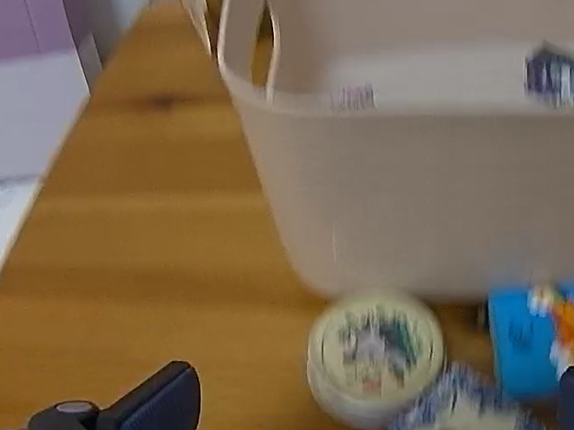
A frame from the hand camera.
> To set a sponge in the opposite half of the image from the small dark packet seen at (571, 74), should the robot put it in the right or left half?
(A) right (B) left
(B)
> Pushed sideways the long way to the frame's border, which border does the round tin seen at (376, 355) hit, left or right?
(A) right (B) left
(B)
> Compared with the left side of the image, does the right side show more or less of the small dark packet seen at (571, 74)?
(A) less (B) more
(B)
